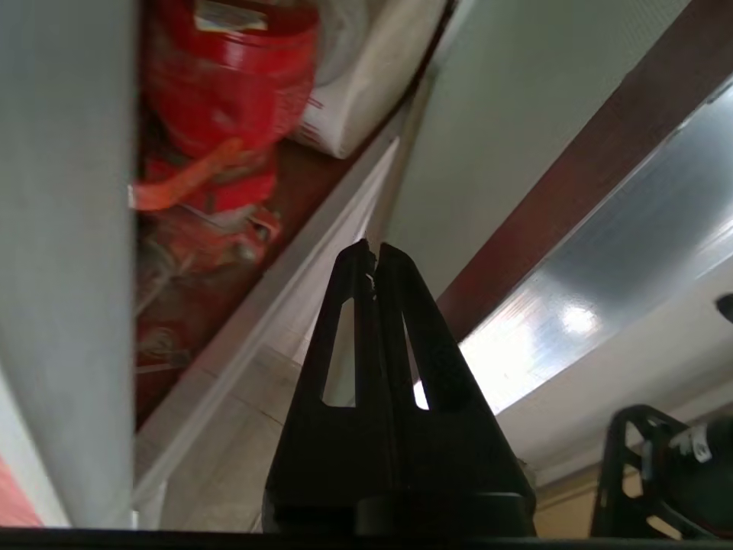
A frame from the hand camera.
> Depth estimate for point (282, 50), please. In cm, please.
27.2 cm
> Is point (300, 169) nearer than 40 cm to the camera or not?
No
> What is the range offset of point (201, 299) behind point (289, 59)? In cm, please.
11.6 cm
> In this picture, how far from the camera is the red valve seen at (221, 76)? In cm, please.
26.5 cm
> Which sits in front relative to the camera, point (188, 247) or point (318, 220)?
Point (188, 247)
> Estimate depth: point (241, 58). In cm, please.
26.2 cm
